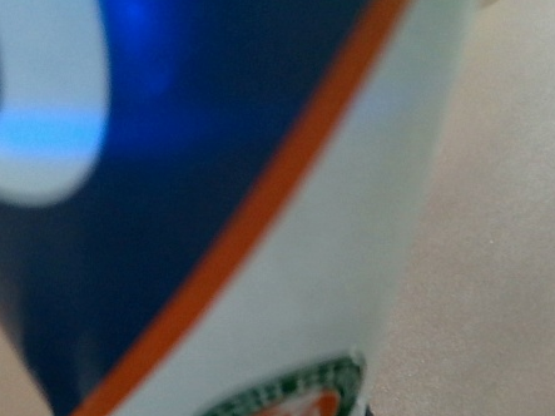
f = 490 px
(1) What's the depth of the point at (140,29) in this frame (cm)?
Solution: Roughly 4.1 centimeters.
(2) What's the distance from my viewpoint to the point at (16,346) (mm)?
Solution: The camera is 68 millimeters from the point at (16,346).
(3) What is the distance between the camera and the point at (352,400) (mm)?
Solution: Somewhere near 84 millimeters.
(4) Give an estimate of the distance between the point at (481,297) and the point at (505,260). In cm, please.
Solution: About 2.9 centimeters apart.
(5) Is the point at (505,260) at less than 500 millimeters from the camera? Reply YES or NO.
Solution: YES
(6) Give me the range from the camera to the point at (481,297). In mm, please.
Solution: About 227 millimeters from the camera.
